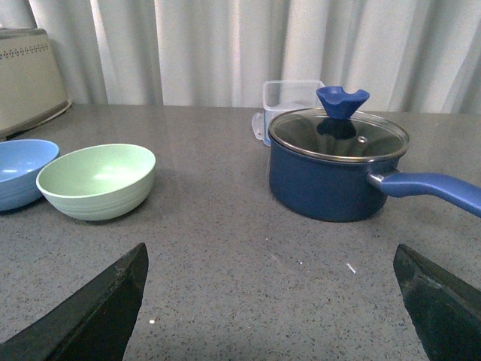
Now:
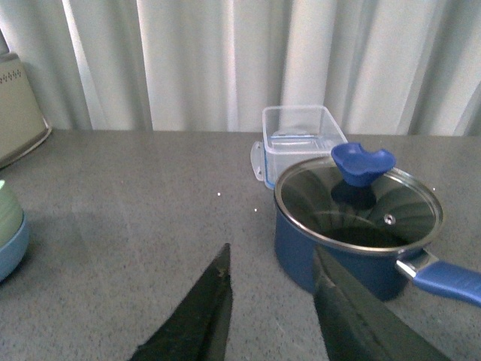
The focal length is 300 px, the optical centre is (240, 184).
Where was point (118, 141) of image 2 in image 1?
[131, 113]
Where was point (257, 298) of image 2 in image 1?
[252, 216]
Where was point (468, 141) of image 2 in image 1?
[453, 117]
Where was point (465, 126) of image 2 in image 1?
[451, 105]
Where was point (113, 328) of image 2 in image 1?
[129, 231]
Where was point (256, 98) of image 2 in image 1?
[258, 75]
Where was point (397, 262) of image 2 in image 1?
[369, 174]
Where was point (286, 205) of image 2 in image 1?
[279, 136]
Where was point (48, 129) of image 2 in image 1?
[68, 103]
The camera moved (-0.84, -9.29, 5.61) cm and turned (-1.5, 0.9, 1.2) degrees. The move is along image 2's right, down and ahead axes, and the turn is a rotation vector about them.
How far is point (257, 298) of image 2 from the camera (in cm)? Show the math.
Match in image 1: (252, 216)
Lens distortion: small
With the camera's turn undone = (252, 216) rotated by (1.5, -0.9, -1.2) degrees = (248, 208)
Parallax in y = 208 - 298 = -90 px
Pixels from centre = 208 - 184 = 24 px
Depth = (focal length × move down - pixels from centre × move ahead) / parallax = (300 × (-9.29) - 24 × 5.61) / (-90) = (-2787 - 134.64) / (-90) = -2921.64 / (-90) = 32.5 cm
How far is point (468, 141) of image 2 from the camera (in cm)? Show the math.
Match in image 1: (453, 117)
Lens distortion: small
With the camera's turn undone = (453, 117) rotated by (1.5, -0.9, -1.2) degrees = (446, 105)
Parallax in y = 105 - 141 = -36 px
Pixels from centre = 105 - 184 = -79 px
Depth = (focal length × move down - pixels from centre × move ahead) / parallax = (300 × (-9.29) - (-79) × 5.61) / (-36) = (-2787 - (-443.19)) / (-36) = -2343.81 / (-36) = 65.1 cm
